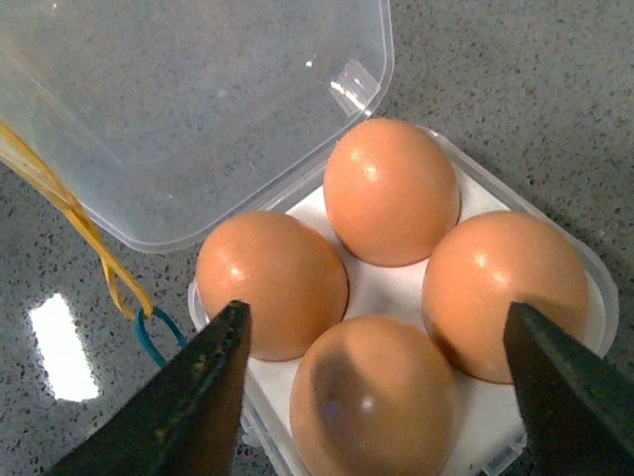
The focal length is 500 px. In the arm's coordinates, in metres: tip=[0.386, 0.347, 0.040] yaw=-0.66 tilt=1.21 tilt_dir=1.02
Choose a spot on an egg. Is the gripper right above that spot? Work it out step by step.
Egg: pixel (367, 411)
Where the gripper would land: (383, 348)
Offset right in the picture ≈ -0.005 m
Offset up in the picture ≈ -0.014 m
Picture right, in the arm's axes = (cos(yaw), sin(yaw)) = (cos(-0.66), sin(-0.66)) = (0.790, -0.613)
Picture up, in the arm's axes = (-sin(yaw), cos(yaw)) = (0.613, 0.790)
Move = offset right × picture right + offset up × picture up = -0.005 × (0.790, -0.613) + (-0.014) × (0.613, 0.790) = (-0.013, -0.008) m
Goal = tip + move = (0.386, 0.347) + (-0.013, -0.008) = (0.373, 0.339) m
Distance to move = √((-0.013)² + (-0.008)²) = 0.015 m
Lined up (within 0.02 m)? 0.015 < 0.02, so yes
